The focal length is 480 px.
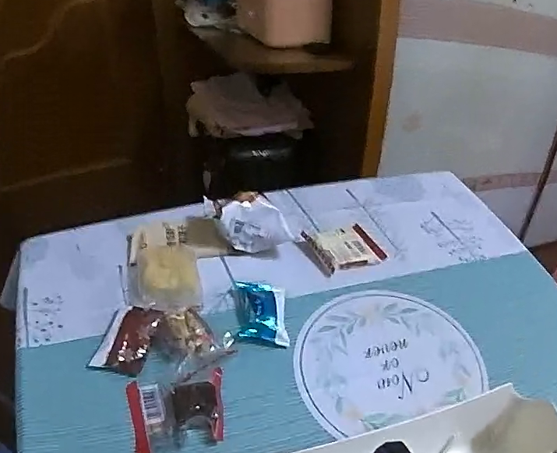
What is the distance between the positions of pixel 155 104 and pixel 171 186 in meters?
0.33

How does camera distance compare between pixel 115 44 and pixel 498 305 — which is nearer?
pixel 498 305

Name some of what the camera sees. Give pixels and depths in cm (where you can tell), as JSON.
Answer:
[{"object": "teal worktop", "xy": [546, 320], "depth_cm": 51.3}, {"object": "red-ended clear-wrapped dark cake", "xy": [174, 416]}]

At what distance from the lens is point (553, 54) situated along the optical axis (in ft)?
3.90

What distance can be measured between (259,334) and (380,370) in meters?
0.12

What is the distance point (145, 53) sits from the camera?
1.43 m

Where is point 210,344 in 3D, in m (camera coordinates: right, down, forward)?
(-0.062, 0.108, 0.429)

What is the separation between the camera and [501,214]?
1.53 metres

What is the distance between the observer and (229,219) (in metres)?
0.52

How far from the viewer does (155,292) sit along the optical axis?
46.8cm

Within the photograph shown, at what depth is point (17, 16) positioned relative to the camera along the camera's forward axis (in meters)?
1.19

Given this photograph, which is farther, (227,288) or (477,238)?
(477,238)

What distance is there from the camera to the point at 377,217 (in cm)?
63.6

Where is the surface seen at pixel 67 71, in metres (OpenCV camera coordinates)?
(-0.632, -0.515, 1.356)

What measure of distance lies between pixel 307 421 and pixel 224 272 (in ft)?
0.67

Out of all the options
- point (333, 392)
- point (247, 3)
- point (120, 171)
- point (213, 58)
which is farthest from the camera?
point (120, 171)

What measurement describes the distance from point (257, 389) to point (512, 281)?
36.2 cm

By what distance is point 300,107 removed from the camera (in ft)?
4.42
